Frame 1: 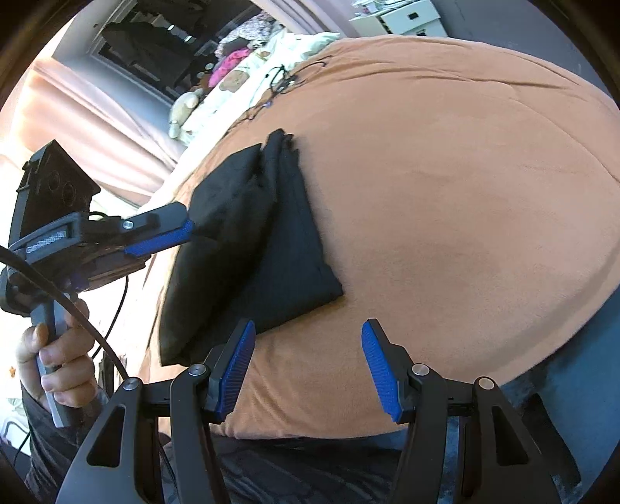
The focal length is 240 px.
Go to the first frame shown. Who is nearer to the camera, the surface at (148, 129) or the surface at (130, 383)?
The surface at (130, 383)
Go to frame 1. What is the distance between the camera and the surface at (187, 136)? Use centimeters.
129.0 centimeters
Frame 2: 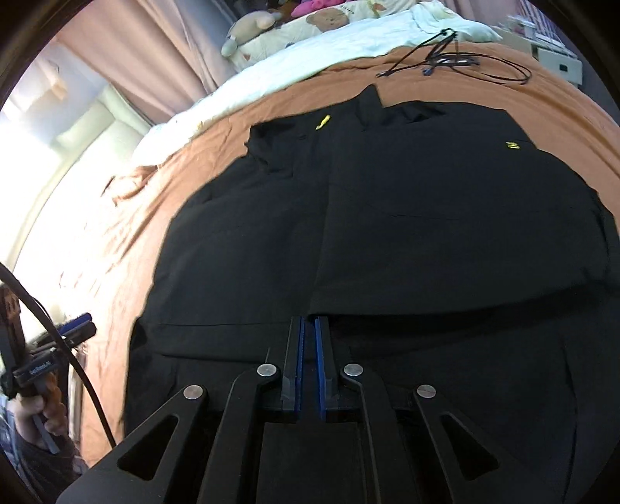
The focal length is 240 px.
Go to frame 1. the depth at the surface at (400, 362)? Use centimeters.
7.8 centimeters
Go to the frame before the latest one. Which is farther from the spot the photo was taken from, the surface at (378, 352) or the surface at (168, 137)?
The surface at (168, 137)
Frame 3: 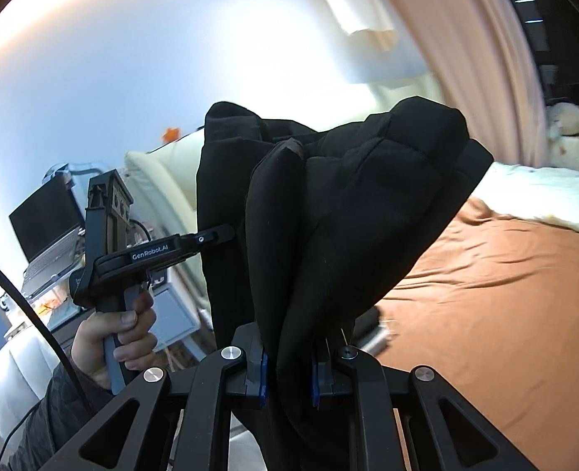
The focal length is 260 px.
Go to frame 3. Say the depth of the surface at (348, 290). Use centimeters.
9.1 centimeters
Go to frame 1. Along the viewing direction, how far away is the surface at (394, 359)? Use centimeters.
8.0 centimeters
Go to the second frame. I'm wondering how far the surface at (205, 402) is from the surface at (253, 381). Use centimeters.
1.8 centimeters
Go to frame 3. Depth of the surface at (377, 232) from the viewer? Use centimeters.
8.7 centimeters
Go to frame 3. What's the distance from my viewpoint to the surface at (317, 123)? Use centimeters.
111.2 centimeters
